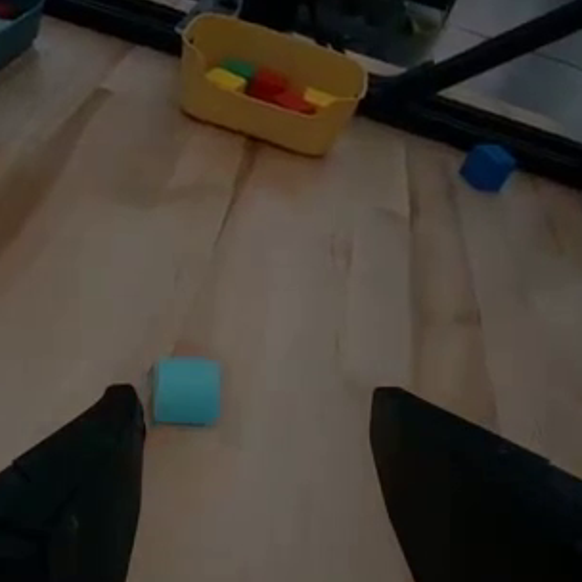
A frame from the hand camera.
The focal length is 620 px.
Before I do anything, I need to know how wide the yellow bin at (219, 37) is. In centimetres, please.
approximately 14.3 centimetres
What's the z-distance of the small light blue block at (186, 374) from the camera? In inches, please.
approximately 11.5 inches
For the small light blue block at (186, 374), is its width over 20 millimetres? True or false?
true
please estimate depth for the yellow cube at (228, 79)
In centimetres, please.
approximately 52.4 centimetres
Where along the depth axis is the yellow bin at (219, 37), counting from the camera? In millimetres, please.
approximately 543 millimetres
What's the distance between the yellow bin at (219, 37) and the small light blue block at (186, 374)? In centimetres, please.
approximately 37.0 centimetres
